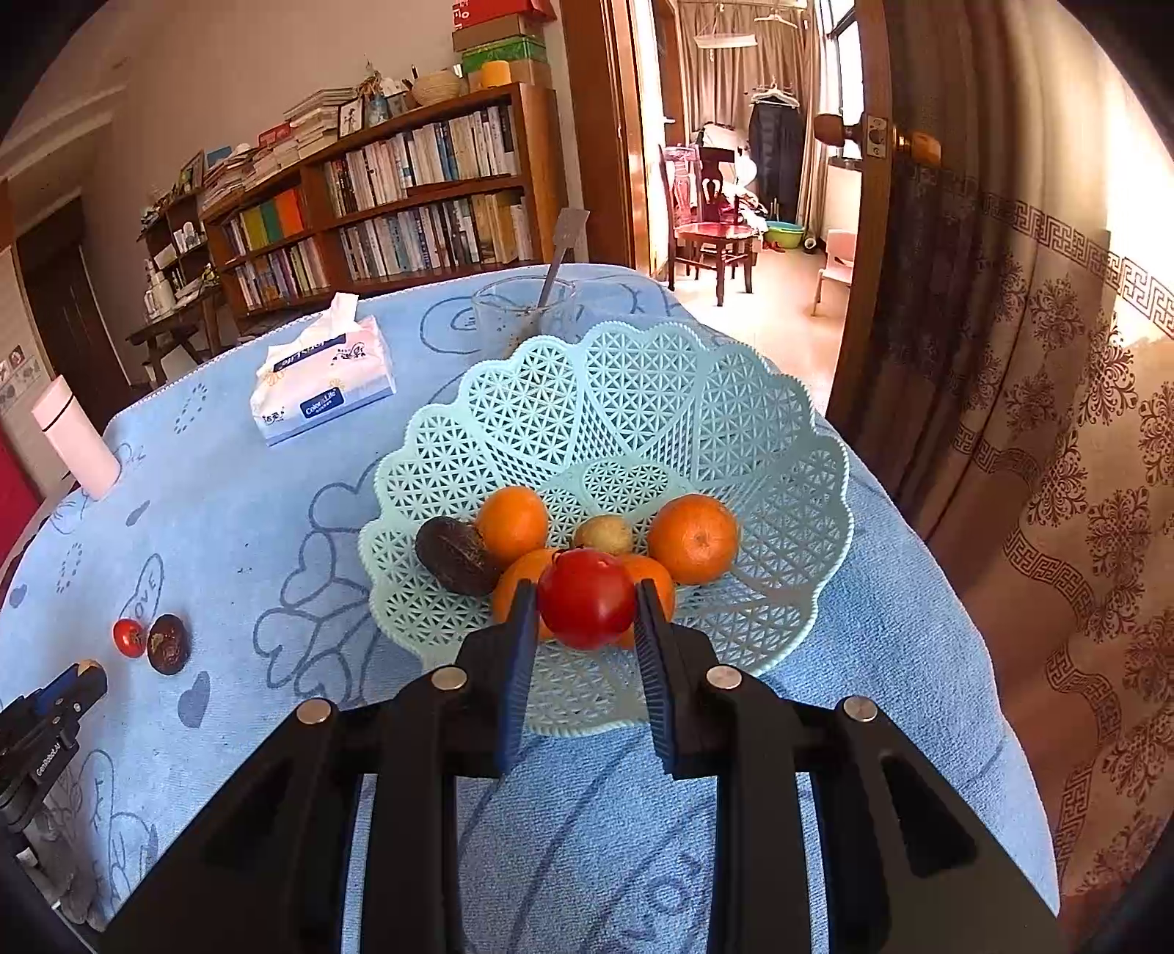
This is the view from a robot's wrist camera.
Between the pale green basket near [771, 448] and the dark brown fruit near [456, 553], the distance is 0.154 m.
The estimate for the length of the dark brown fruit near [456, 553] is 0.040 m.
Of the dark brown fruit near [456, 553] and the pale green basket near [771, 448], the one with the larger depth is the pale green basket.
In camera coordinates, the red tomato near [585, 599] has a depth of 0.110 m.
